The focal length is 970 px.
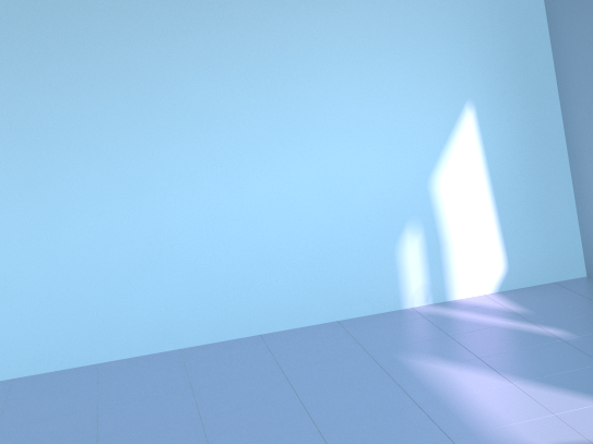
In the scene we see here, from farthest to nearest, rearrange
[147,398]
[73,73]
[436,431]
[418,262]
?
[418,262], [73,73], [147,398], [436,431]

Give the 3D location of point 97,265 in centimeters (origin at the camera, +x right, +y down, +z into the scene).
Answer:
(-93, 20, 468)

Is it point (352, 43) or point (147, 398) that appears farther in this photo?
point (352, 43)

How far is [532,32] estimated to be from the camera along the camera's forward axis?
196 inches

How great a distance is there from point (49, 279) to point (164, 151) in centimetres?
80

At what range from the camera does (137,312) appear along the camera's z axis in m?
4.74

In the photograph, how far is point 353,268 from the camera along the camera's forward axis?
191 inches

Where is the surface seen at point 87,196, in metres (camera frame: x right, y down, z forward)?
(-0.97, -0.12, 4.62)

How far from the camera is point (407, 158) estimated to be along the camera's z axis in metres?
4.87

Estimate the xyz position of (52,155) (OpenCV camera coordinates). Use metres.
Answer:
(-1.12, -0.31, 4.57)

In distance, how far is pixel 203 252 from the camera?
474cm

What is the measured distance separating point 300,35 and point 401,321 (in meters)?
1.49

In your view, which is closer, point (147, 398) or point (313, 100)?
point (147, 398)

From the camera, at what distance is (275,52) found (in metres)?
4.74

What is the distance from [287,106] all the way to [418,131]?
2.24 ft

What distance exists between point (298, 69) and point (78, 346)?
1.69 meters

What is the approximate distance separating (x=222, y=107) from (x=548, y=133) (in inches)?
67.5

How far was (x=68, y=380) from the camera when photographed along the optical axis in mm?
4565

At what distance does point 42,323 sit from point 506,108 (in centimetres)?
253

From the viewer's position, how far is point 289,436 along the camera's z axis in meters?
3.53

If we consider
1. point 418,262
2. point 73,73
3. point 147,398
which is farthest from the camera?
point 418,262

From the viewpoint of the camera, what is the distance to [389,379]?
3.97 m
